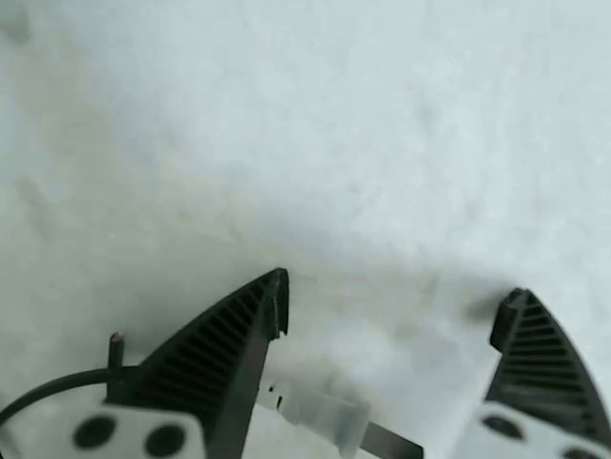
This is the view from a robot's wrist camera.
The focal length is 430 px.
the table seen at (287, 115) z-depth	11.4 cm
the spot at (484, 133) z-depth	11.2 cm
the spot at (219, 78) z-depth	11.3 cm
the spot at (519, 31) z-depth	10.5 cm
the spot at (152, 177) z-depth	12.0 cm
